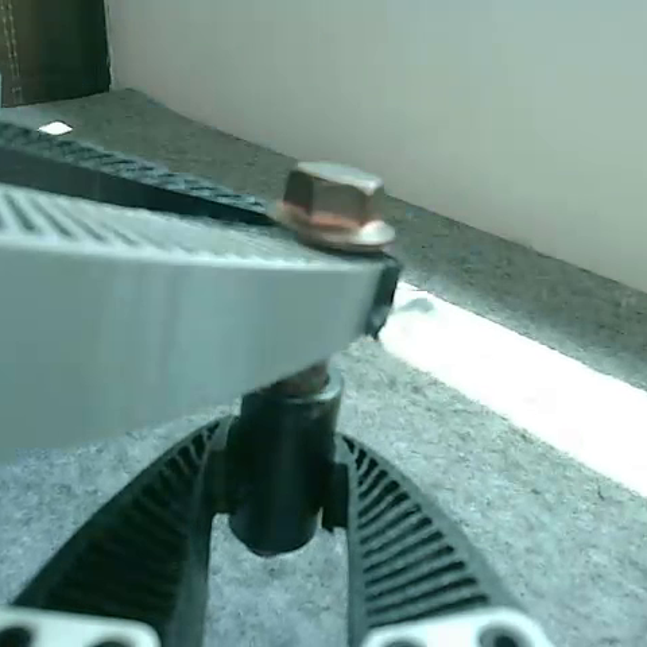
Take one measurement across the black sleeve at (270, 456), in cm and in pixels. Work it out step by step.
Physical size ~ 2.0 cm
Opposite edges: (226, 451), (332, 465)
Size in pixels = sqrt((332 - 226)**2 + (465 - 451)**2) = 107 px
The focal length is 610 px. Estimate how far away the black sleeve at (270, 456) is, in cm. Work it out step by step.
Depth = focal length * physical size / size in pixels = 610 * 2.0 / 107 = 11.4 cm
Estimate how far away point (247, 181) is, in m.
0.54
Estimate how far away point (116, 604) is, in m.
0.08
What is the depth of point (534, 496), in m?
0.28
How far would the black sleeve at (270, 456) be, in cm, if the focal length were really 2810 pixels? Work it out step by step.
Depth = focal length * physical size / size in pixels = 2810 * 2.0 / 107 = 52.5 cm
